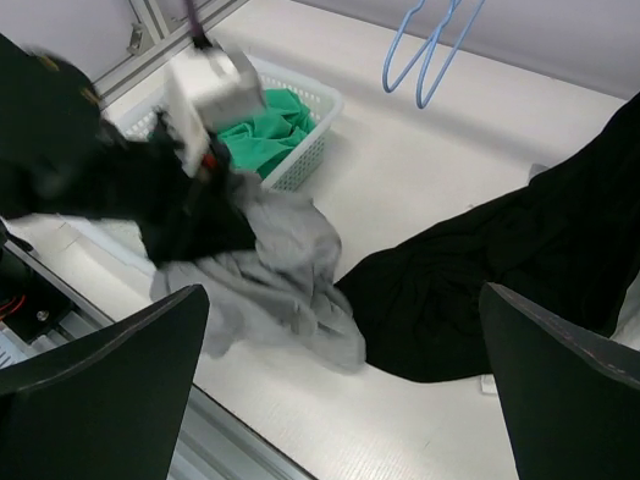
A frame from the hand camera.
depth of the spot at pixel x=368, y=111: 77.6 centimeters.
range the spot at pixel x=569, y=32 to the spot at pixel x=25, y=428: 87.0 centimeters.
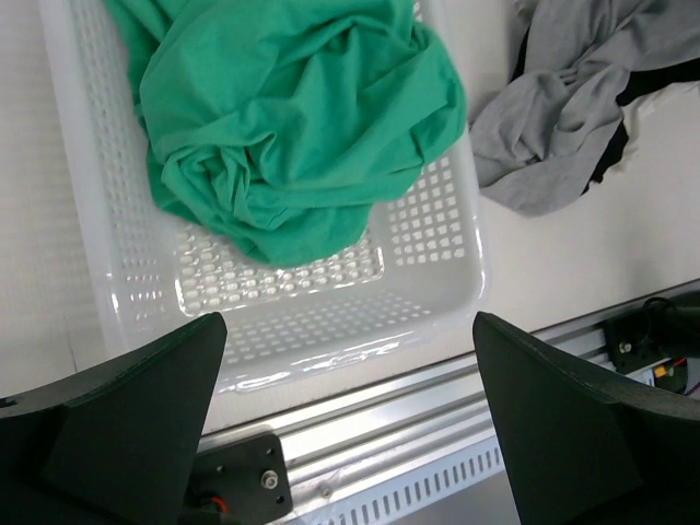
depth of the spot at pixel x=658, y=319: 52.5 centimeters.
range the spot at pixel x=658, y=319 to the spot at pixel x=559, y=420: 55.2 centimeters.
